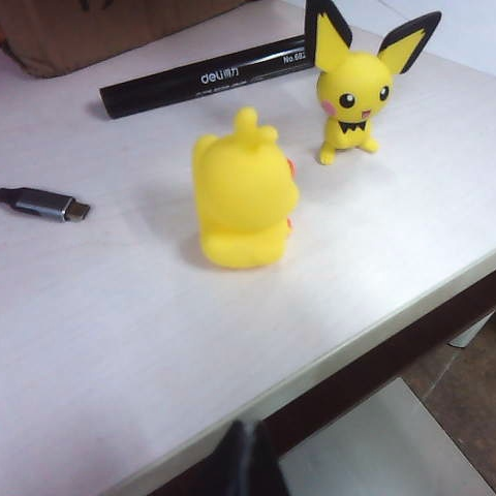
Along where the gripper points, the separation between its tips and the black marker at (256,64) is 0.211m.
The approach depth from the fingertips to the yellow toy at (247,193) is about 0.085m.
The TCP must translate sideways to align with the yellow toy at (247,193), by 0.008m to the left.
In the wrist camera image, the vertical offset of the black marker from the gripper's pointing line is 0.043m up.
